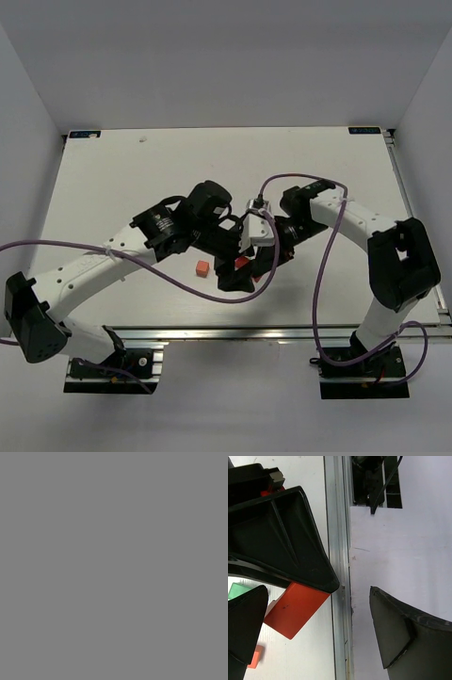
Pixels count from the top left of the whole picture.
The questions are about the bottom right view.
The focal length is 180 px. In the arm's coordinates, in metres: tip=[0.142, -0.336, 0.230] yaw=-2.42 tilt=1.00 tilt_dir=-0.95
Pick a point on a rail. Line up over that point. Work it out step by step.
Rail: pixel (337, 526)
Where the gripper would land: (317, 590)
Gap right in the image ≈ 0.067 m
Gap up in the image ≈ 0.135 m
Image right, in the arm's axes = (cos(yaw), sin(yaw)) = (cos(-2.42), sin(-2.42)) = (-0.751, -0.661)
Image up, in the arm's axes = (-sin(yaw), cos(yaw)) = (0.661, -0.751)
Move = gap right × image right + gap up × image up = 0.067 × (-0.751, -0.661) + 0.135 × (0.661, -0.751) = (0.039, -0.146) m
Target = tip + move = (0.142, -0.336) + (0.039, -0.146) = (0.181, -0.482) m
Length of the move = √(0.039² + (-0.146)²) = 0.151 m
Lined up to begin with (within 0.02 m)? 0.151 ≥ 0.02, so no
